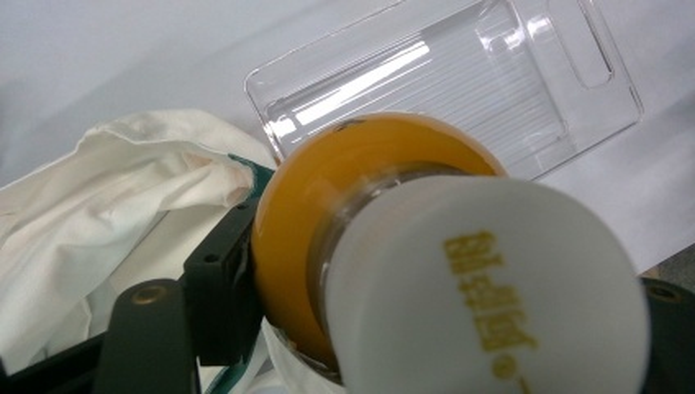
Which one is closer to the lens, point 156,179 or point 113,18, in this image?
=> point 156,179
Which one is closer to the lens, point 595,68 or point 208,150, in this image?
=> point 208,150
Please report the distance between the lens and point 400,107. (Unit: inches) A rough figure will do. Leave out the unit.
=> 13
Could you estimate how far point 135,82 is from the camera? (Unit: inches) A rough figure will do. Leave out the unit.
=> 12
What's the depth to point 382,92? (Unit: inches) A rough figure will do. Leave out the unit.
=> 12
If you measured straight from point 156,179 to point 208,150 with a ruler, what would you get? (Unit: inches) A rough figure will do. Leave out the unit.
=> 3
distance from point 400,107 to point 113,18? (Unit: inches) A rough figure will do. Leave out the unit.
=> 10
